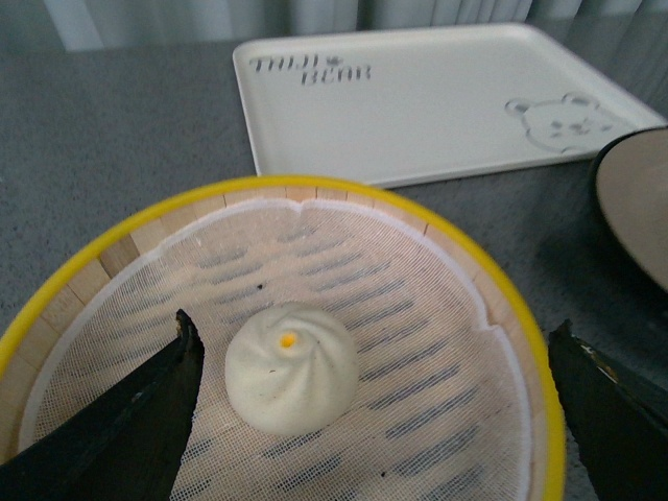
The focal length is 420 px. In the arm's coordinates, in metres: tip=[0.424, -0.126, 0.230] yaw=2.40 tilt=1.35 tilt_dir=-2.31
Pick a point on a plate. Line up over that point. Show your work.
Plate: at (631, 174)
Spot straight below the gripper: (359, 477)
Gap right in the image ~ 0.205 m
Gap up in the image ~ 0.197 m
Image right, in the arm's axes = (cos(yaw), sin(yaw)) = (cos(2.40), sin(2.40)) = (-0.737, 0.675)
Image up, in the arm's axes = (-sin(yaw), cos(yaw)) = (-0.675, -0.737)
Move = gap right * image right + gap up * image up = 0.205 * (-0.737, 0.675) + 0.197 * (-0.675, -0.737) = (-0.284, -0.007) m
Target = tip + move = (0.424, -0.126) + (-0.284, -0.007) = (0.140, -0.133) m
Length of the move = sqrt((-0.284)**2 + (-0.007)**2) = 0.284 m
Lined up to begin with (within 0.02 m)? 0.284 >= 0.02, so no
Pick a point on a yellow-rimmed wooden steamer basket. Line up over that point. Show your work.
Yellow-rimmed wooden steamer basket: at (453, 418)
Spot straight below the gripper: (359, 477)
Gap right in the image ~ 0.042 m
Gap up in the image ~ 0.024 m
Image right, in the arm's axes = (cos(yaw), sin(yaw)) = (cos(2.40), sin(2.40)) = (-0.737, 0.675)
Image up, in the arm's axes = (-sin(yaw), cos(yaw)) = (-0.675, -0.737)
Move = gap right * image right + gap up * image up = 0.042 * (-0.737, 0.675) + 0.024 * (-0.675, -0.737) = (-0.047, 0.011) m
Target = tip + move = (0.424, -0.126) + (-0.047, 0.011) = (0.377, -0.115) m
Length of the move = sqrt((-0.047)**2 + 0.011**2) = 0.048 m
Lined up to begin with (within 0.02 m)? 0.048 >= 0.02, so no
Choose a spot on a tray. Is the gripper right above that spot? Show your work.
Tray: at (400, 106)
Spot straight below the gripper: (359, 477)
Gap right in the image ~ 0.057 m
Gap up in the image ~ 0.346 m
Image right, in the arm's axes = (cos(yaw), sin(yaw)) = (cos(2.40), sin(2.40)) = (-0.737, 0.675)
Image up, in the arm's axes = (-sin(yaw), cos(yaw)) = (-0.675, -0.737)
Move = gap right * image right + gap up * image up = 0.057 * (-0.737, 0.675) + 0.346 * (-0.675, -0.737) = (-0.276, -0.217) m
Target = tip + move = (0.424, -0.126) + (-0.276, -0.217) = (0.148, -0.343) m
Length of the move = sqrt((-0.276)**2 + (-0.217)**2) = 0.351 m
Lined up (within 0.02 m)? 0.351 >= 0.02, so no
